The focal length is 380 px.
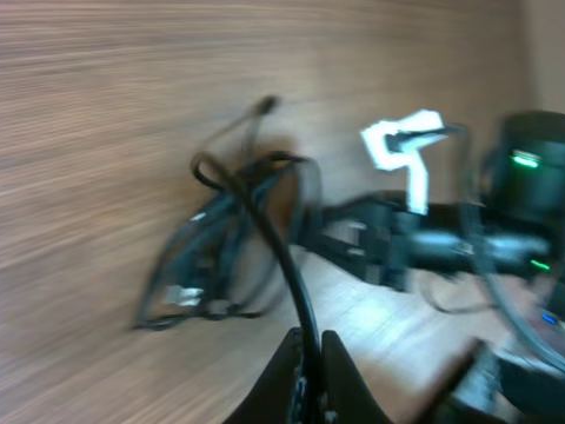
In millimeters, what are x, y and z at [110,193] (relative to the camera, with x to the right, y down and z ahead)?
(-112, -12, 261)

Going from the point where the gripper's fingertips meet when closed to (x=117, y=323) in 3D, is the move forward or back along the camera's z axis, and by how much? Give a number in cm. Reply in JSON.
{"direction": "forward", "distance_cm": 16.7}

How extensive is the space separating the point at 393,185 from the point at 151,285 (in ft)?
0.922

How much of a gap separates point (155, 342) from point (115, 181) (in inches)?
4.48

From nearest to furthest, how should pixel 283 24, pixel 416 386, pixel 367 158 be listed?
pixel 283 24, pixel 367 158, pixel 416 386

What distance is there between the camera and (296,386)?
0.217 ft

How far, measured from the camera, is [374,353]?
412 millimetres

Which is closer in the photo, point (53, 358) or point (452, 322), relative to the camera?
point (53, 358)

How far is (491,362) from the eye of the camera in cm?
52.5

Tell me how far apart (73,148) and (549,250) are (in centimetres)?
32.0

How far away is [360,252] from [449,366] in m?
0.322

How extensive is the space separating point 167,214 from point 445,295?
38.6 centimetres

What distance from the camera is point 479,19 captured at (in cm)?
55.8

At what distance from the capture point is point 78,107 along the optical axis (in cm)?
25.0

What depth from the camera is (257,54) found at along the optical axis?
0.327m

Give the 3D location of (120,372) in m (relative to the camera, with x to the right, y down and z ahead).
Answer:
(-0.107, 0.107, 0.263)

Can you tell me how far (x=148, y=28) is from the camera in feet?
0.906

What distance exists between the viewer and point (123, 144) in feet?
0.870

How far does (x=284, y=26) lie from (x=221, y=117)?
0.363 ft

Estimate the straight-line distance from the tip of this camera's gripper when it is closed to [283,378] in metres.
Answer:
0.029

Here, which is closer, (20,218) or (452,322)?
(20,218)

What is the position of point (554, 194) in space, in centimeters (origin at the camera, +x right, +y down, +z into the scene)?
(17.4, -1.1, 22.7)

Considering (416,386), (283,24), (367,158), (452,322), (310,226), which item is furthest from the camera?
(452,322)

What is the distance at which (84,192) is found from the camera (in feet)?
0.826

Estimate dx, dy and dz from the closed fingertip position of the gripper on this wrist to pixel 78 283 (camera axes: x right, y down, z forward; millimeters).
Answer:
(-134, 11, 155)

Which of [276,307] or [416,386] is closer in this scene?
[276,307]

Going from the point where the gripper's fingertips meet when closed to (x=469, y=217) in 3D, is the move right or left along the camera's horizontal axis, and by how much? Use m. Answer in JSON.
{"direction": "right", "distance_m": 0.129}
